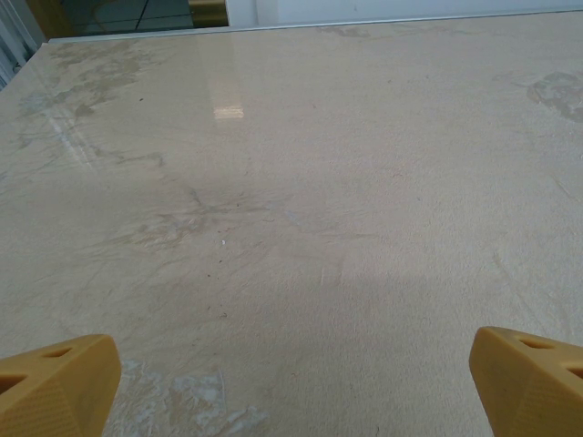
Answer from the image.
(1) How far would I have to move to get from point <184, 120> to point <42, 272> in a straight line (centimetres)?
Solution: ~14.4 centimetres
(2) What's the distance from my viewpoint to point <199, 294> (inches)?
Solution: ~7.1 inches
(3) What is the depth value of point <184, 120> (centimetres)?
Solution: ~27.4 centimetres
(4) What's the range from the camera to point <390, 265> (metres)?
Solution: ~0.185 metres
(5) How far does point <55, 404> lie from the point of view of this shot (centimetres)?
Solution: ~7.1 centimetres
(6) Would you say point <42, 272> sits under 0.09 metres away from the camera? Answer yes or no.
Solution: No
